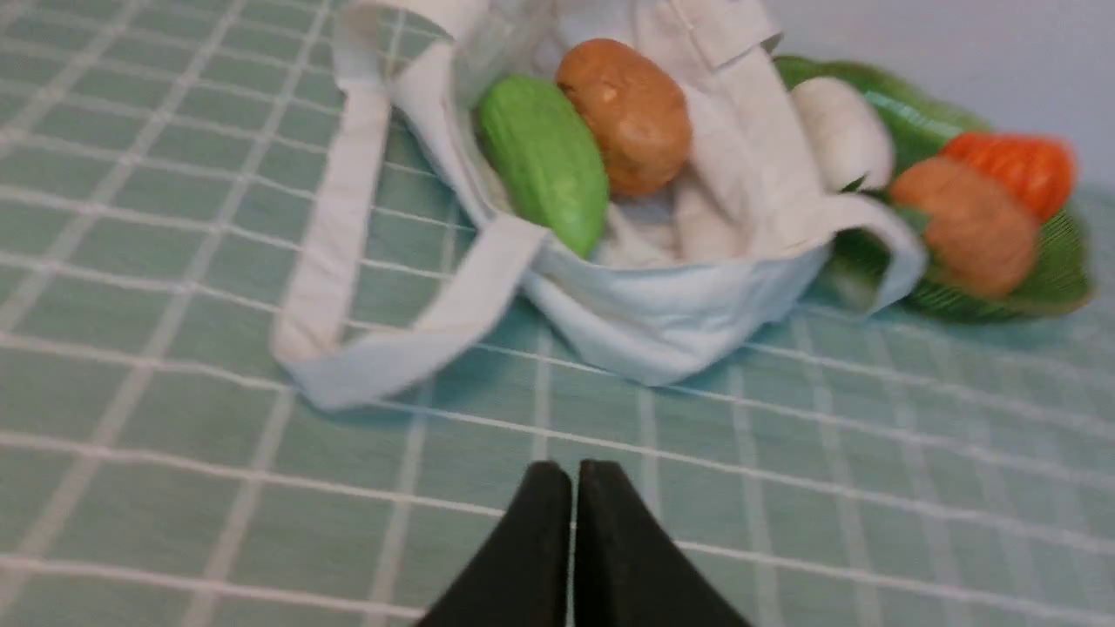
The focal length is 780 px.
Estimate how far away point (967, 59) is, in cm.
61.5
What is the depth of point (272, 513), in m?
0.24
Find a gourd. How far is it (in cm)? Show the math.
Position in the image: (544, 161)
Endpoints: (507, 189), (594, 141)
Span in pixels = √((594 - 507)² + (189 - 141)²) = 99 px
True span ≈ 4.7 cm
Distance = focal length × true span / span in pixels = 780 × 4.7 / 99 = 37.0 cm
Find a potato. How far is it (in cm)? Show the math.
Position in the image: (630, 112)
Endpoints: (595, 39), (667, 183)
Span in pixels = √((667 - 595)² + (183 - 39)²) = 161 px
True span ≈ 8.6 cm
Distance = focal length × true span / span in pixels = 780 × 8.6 / 161 = 41.7 cm
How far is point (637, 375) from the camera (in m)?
0.34
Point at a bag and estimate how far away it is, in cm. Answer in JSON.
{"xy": [662, 304], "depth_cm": 31.6}
